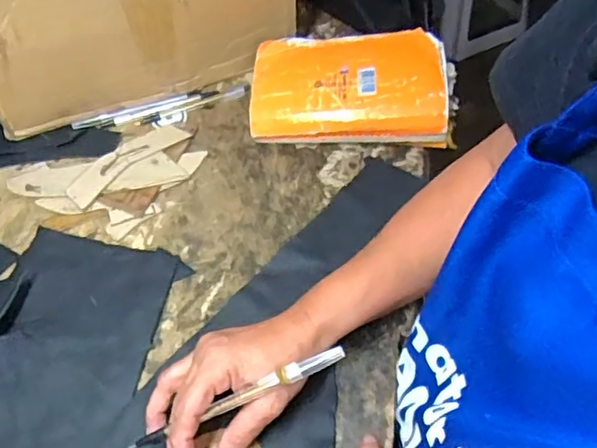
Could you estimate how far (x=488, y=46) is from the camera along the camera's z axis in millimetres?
1858

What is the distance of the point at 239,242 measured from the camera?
52.7cm

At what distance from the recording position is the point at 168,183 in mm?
581

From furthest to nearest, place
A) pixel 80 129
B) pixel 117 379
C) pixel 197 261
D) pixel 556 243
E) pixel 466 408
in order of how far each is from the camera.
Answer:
pixel 80 129, pixel 197 261, pixel 117 379, pixel 466 408, pixel 556 243

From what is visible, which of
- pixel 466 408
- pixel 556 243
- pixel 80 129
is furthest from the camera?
pixel 80 129

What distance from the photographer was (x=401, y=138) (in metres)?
0.582

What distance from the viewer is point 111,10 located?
544mm

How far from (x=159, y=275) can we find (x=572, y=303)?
34.9 centimetres

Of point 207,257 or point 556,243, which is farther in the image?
point 207,257

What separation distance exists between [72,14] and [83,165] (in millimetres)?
152

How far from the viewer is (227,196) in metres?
0.568

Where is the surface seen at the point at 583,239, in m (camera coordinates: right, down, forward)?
(0.120, 0.006, 0.241)

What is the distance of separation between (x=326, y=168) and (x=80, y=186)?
24.9 centimetres

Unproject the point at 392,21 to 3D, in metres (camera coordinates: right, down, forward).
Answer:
(0.118, -0.253, 0.712)

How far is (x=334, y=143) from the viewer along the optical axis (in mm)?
597

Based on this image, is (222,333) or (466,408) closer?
(466,408)

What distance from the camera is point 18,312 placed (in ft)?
1.573

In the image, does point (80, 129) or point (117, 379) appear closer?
point (117, 379)

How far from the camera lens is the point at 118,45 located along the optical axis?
1.886 ft

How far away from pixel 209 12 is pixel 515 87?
14.11 inches

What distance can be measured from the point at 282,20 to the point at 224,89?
10.8 cm

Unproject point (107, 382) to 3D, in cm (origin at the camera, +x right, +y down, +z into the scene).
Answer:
(-14.6, 12.0, 44.2)

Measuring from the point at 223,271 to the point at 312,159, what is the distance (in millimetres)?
160
